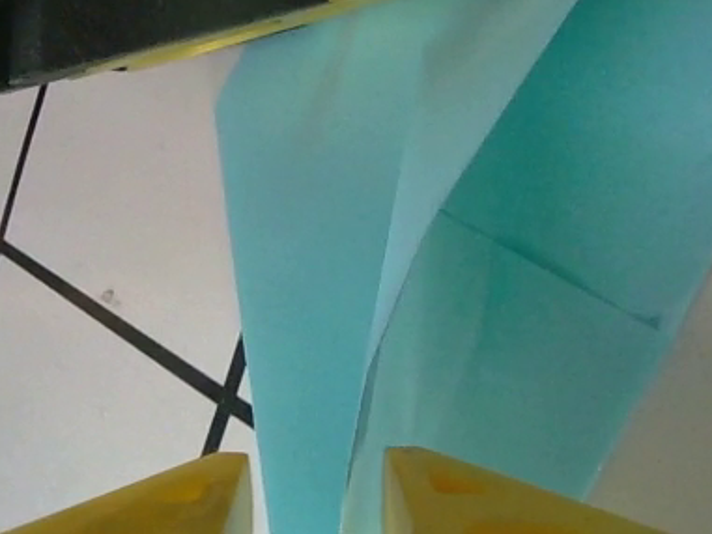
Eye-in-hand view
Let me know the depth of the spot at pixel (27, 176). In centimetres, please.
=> 19.8
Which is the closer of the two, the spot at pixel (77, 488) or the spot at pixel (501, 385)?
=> spot at pixel (501, 385)
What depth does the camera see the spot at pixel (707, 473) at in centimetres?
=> 10.0
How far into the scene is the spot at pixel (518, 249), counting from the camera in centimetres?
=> 11.7
